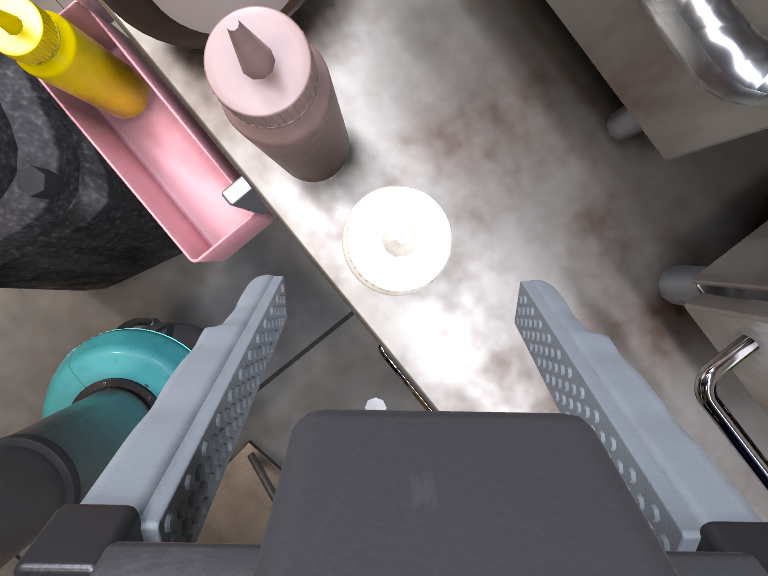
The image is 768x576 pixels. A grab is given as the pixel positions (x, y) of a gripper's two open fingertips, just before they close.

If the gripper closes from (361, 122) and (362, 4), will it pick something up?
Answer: No

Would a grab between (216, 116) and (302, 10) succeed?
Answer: Yes

